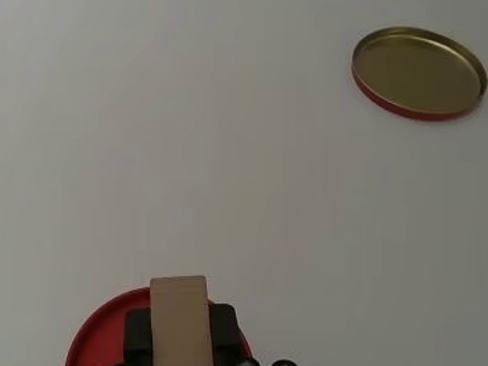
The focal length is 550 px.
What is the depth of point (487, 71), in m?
0.274
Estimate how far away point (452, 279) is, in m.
0.206
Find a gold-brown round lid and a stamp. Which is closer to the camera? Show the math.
Gold-brown round lid: at (417, 72), depth: about 26.8 cm
Stamp: at (182, 355), depth: about 15.3 cm
Comparison: 15.3 < 26.8
Closer: stamp
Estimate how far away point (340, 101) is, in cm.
26.1
